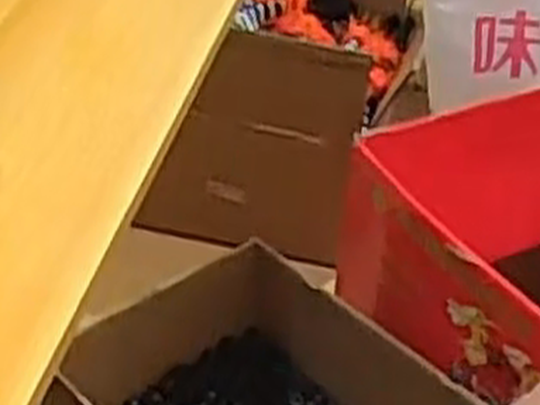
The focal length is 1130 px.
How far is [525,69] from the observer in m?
1.181

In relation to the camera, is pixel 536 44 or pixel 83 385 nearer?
pixel 83 385

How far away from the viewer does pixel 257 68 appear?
1289mm

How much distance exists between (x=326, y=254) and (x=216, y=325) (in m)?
0.404

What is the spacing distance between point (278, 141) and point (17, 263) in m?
0.720

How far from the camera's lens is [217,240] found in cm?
148.5

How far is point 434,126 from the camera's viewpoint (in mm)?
1086

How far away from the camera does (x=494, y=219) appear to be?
3.874ft

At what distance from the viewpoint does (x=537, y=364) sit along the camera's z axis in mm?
875

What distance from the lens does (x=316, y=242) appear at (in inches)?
57.14

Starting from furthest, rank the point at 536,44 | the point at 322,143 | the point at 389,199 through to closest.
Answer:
the point at 322,143 > the point at 536,44 > the point at 389,199

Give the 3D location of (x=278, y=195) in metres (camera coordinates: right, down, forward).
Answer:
(0.011, -0.009, 1.415)

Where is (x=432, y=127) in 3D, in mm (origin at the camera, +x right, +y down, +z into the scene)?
(156, -72, 1085)

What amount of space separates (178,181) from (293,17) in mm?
251

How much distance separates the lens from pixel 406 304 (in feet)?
3.195

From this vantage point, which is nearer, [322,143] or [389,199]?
[389,199]

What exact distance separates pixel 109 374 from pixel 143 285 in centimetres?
44.8

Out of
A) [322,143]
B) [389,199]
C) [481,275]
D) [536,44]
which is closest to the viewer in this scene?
[481,275]

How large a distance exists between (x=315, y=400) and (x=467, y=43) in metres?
0.422

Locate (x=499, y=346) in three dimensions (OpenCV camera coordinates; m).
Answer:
(0.187, 0.117, 0.909)

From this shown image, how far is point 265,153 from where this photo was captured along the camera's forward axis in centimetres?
137.2

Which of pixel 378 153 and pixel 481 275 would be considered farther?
pixel 378 153

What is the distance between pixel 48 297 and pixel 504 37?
2.292ft
